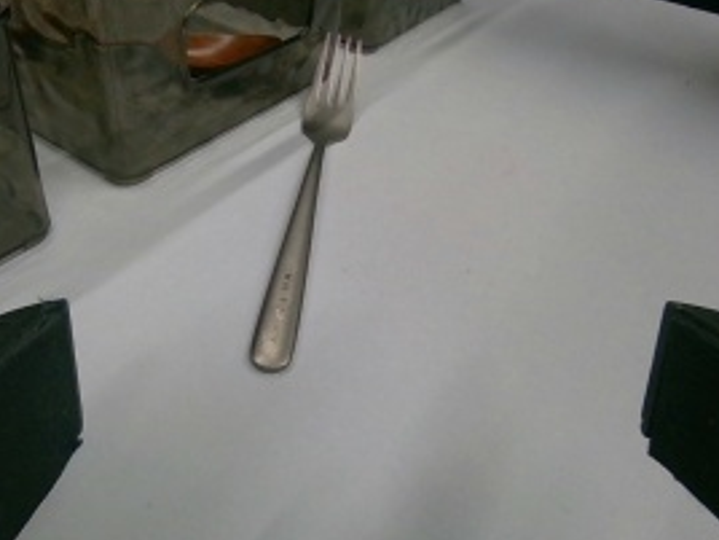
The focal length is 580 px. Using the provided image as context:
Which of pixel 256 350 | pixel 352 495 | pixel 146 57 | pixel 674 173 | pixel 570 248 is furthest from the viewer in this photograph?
pixel 674 173

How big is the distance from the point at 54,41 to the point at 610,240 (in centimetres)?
22.9

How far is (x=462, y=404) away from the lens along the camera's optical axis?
7.04 inches

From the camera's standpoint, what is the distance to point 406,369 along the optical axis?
184 mm

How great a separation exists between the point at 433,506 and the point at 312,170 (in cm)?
14.7

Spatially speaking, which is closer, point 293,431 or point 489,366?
point 293,431

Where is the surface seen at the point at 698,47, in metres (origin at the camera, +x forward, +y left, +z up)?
(0.433, -0.238, 0.157)

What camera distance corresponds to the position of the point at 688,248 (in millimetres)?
256

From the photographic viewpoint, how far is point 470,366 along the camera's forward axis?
19.0cm

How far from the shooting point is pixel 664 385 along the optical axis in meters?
0.086

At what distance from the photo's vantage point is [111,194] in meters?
0.221

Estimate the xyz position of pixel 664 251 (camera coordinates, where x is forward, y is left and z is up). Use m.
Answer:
(0.253, -0.125, 0.008)

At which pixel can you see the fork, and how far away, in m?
(299, 248), 0.212 m

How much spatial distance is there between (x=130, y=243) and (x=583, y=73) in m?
0.296

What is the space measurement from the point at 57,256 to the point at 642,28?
433 millimetres

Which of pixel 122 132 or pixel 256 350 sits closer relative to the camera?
pixel 256 350

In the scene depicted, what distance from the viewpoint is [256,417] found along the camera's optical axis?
162 millimetres

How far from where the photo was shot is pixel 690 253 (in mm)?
254
